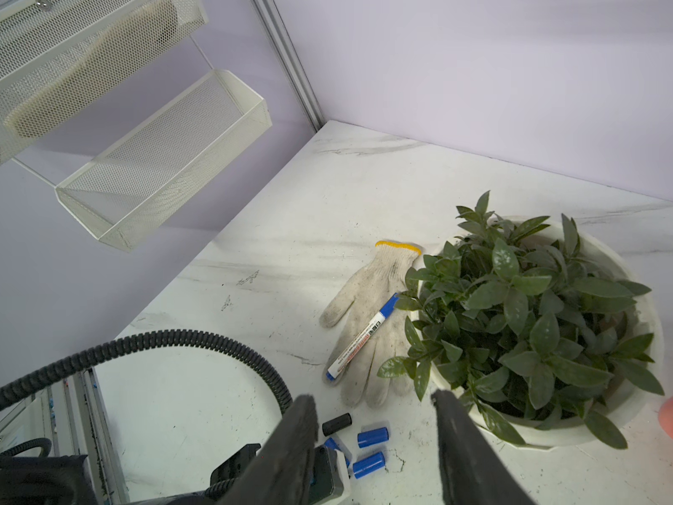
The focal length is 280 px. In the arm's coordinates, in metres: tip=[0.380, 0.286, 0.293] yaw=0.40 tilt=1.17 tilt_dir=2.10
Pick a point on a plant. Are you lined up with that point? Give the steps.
Plant: pixel (526, 314)
Going straight down, the gripper lands at: (445, 463)
Error right in the picture ≈ 0.074 m
Error up in the picture ≈ 0.051 m
Picture right, in the arm's axes = (cos(yaw), sin(yaw)) = (cos(0.40), sin(0.40)) = (0.921, 0.389)
Picture up, in the arm's axes = (-sin(yaw), cos(yaw)) = (-0.389, 0.921)
Move = error right × picture right + error up × picture up = 0.074 × (0.921, 0.389) + 0.051 × (-0.389, 0.921) = (0.048, 0.076) m
New position = tip + move = (0.380, 0.286) + (0.048, 0.076) = (0.428, 0.362) m
Distance to move = √(0.048² + 0.076²) = 0.090 m
Lined up (within 0.02 m)? 0.090 ≥ 0.02, so no
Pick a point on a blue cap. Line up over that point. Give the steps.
Blue cap: pixel (377, 436)
Going straight down, the gripper lands at: (445, 463)
Error right in the picture ≈ -0.069 m
Error up in the picture ≈ 0.024 m
Picture right, in the arm's axes = (cos(yaw), sin(yaw)) = (cos(0.40), sin(0.40)) = (0.921, 0.389)
Picture up, in the arm's axes = (-sin(yaw), cos(yaw)) = (-0.389, 0.921)
Move = error right × picture right + error up × picture up = -0.069 × (0.921, 0.389) + 0.024 × (-0.389, 0.921) = (-0.073, -0.005) m
New position = tip + move = (0.380, 0.286) + (-0.073, -0.005) = (0.307, 0.281) m
Distance to move = √((-0.073)² + (-0.005)²) = 0.073 m
Lined up already (within 0.02 m)? 0.073 ≥ 0.02, so no
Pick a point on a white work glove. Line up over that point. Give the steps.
White work glove: pixel (377, 279)
Going straight down, the gripper lands at: (445, 463)
Error right in the picture ≈ -0.063 m
Error up in the picture ≈ 0.211 m
Picture right, in the arm's axes = (cos(yaw), sin(yaw)) = (cos(0.40), sin(0.40)) = (0.921, 0.389)
Picture up, in the arm's axes = (-sin(yaw), cos(yaw)) = (-0.389, 0.921)
Move = error right × picture right + error up × picture up = -0.063 × (0.921, 0.389) + 0.211 × (-0.389, 0.921) = (-0.140, 0.170) m
New position = tip + move = (0.380, 0.286) + (-0.140, 0.170) = (0.240, 0.456) m
Distance to move = √((-0.140)² + 0.170²) = 0.220 m
Lined up already (within 0.02 m)? 0.220 ≥ 0.02, so no
